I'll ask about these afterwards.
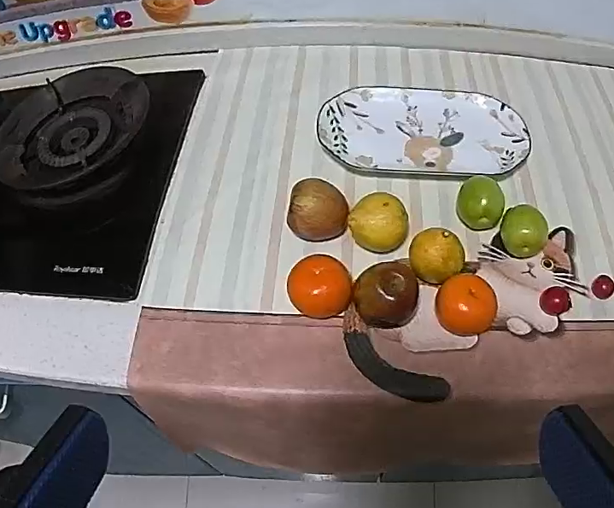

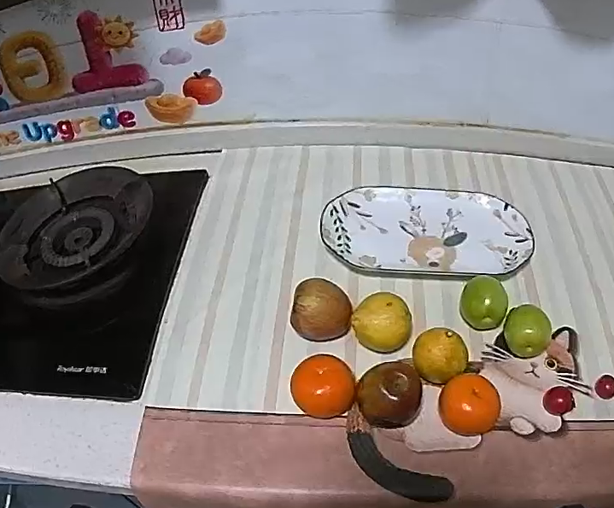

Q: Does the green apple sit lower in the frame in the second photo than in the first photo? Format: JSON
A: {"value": "yes"}
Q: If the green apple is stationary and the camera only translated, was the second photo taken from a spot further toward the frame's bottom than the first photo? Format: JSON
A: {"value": "no"}
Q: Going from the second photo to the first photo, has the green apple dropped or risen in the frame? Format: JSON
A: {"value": "risen"}
